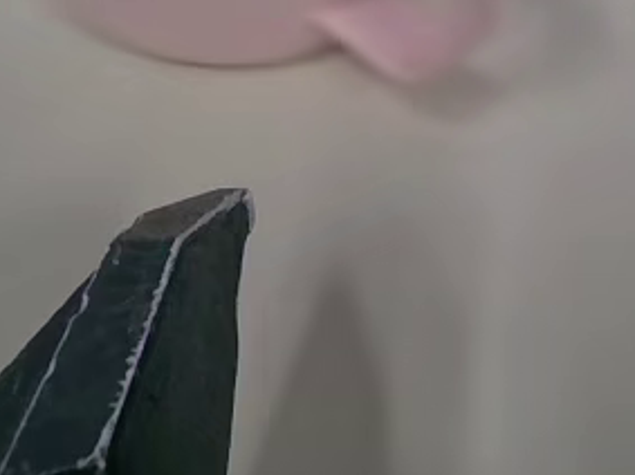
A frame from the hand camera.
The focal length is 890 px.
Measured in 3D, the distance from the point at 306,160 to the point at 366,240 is 2 cm.
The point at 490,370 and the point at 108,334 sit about 7 cm from each other.
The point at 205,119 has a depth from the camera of 16 cm.
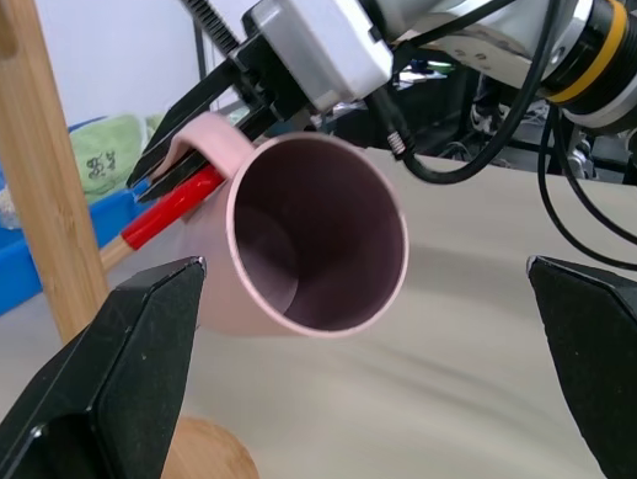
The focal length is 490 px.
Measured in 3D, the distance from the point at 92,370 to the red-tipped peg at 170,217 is 13 cm.
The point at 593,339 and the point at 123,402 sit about 7 cm from each other.
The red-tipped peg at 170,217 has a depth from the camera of 19 cm.
